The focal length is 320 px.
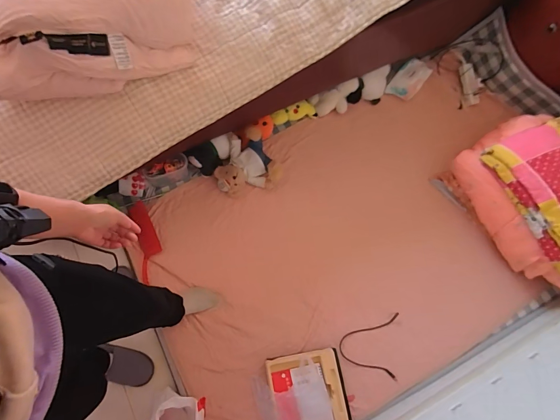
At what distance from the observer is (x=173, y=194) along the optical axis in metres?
1.380

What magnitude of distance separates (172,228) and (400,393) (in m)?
1.075

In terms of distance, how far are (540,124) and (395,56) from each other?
0.616 meters

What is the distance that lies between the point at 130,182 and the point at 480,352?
1520 mm

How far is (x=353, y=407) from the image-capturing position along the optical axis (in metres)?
1.175

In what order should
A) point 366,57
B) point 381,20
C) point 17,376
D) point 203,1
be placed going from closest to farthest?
point 17,376 → point 203,1 → point 381,20 → point 366,57

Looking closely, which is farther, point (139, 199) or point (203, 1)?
point (139, 199)

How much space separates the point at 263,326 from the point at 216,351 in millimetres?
200

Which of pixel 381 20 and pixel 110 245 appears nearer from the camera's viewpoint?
pixel 110 245

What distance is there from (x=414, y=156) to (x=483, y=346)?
811mm

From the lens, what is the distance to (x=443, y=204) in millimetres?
1522

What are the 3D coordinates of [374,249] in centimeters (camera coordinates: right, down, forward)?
(40.7, 17.5, 147.5)

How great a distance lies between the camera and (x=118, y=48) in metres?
0.860

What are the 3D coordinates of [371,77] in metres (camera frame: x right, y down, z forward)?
(0.420, -0.623, 1.574)

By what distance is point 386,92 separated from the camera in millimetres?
1664

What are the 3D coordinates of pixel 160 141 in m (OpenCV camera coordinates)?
(-0.388, -0.220, 1.006)

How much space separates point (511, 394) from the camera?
101.7 cm

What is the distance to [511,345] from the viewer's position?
4.046 feet

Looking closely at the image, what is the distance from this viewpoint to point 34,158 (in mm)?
907

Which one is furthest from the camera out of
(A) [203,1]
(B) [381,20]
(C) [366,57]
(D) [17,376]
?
(C) [366,57]

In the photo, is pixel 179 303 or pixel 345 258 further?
pixel 345 258

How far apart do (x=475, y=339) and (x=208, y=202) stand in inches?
46.21

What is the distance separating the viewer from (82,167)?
94.4 centimetres
